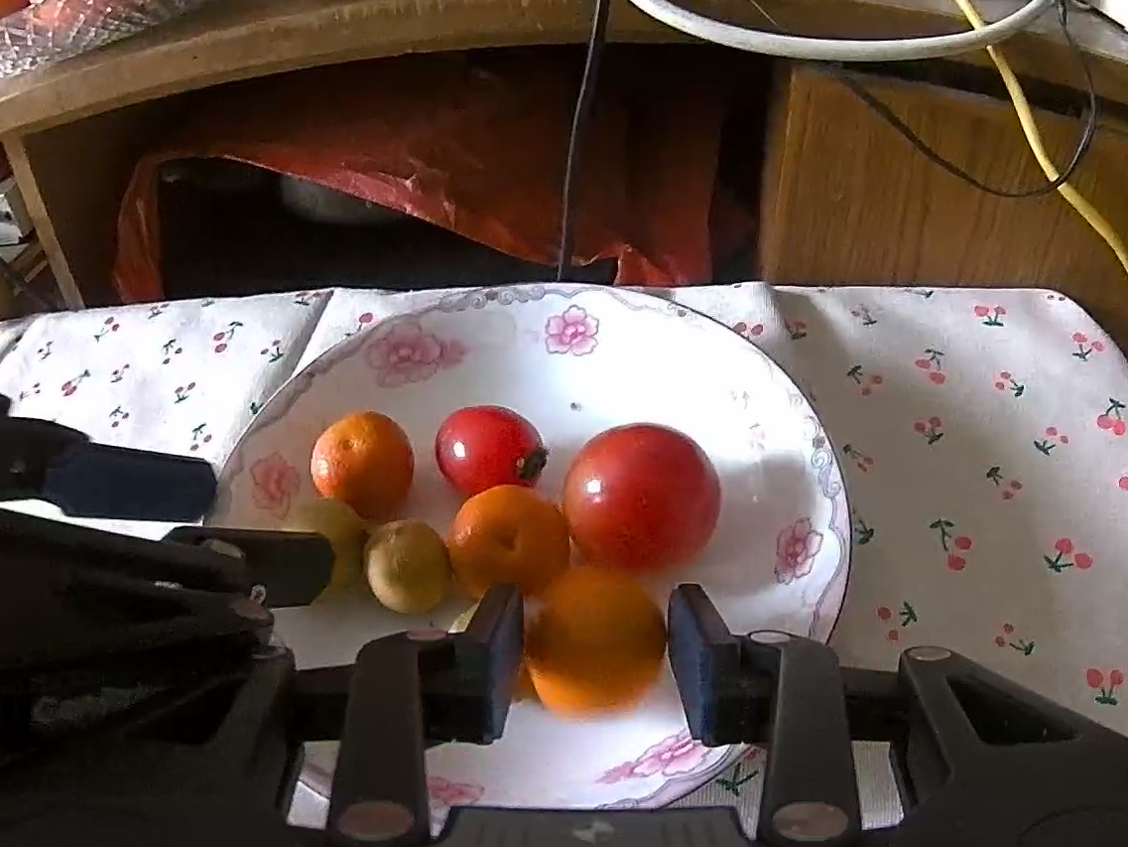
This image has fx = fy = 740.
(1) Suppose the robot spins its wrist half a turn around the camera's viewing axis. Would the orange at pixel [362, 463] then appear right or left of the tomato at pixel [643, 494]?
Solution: right
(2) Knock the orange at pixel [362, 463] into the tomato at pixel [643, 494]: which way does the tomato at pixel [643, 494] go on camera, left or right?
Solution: right
